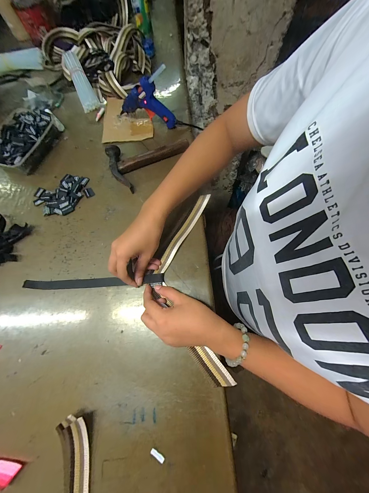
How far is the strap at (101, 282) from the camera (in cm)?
31.9
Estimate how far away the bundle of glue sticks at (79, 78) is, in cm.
47.8
